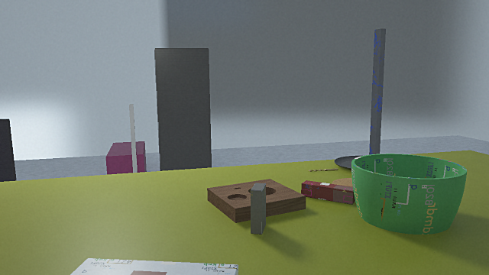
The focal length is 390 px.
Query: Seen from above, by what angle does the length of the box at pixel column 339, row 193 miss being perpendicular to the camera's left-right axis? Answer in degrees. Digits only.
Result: 59
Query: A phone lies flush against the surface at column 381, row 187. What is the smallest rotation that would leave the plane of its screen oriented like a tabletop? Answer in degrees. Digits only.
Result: 86
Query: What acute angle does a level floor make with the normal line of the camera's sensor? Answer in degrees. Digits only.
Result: 10
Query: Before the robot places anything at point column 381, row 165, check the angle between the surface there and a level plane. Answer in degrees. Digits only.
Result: 86
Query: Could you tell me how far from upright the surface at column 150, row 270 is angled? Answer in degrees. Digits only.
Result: 90
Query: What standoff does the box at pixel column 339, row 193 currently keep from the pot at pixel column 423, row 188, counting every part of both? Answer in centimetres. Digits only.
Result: 1
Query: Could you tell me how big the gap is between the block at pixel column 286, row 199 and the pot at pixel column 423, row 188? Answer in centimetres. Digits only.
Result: 7
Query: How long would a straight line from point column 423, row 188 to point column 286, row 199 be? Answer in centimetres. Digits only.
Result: 19
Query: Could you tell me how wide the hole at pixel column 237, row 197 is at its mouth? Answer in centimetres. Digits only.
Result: 3
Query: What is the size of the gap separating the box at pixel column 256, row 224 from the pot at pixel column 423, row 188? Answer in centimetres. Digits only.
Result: 13
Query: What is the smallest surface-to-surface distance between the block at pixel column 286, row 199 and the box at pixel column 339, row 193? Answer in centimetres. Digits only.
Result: 3
